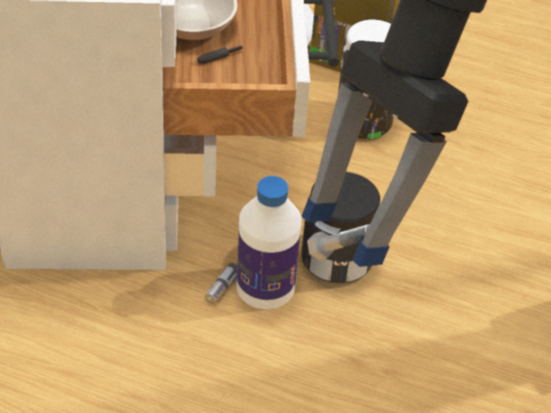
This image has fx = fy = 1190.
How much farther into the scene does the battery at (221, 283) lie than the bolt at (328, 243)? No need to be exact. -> About 0.3m
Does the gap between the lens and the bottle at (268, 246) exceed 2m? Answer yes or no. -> No
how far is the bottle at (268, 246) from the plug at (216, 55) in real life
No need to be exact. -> About 0.2m
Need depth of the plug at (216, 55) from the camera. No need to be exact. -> About 1.2m
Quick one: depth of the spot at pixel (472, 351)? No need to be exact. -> About 1.2m
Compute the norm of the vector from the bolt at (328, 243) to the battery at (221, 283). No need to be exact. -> About 0.3m
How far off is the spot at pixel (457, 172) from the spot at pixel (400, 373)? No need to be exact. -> About 0.3m
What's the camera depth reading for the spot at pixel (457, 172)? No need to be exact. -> About 1.4m
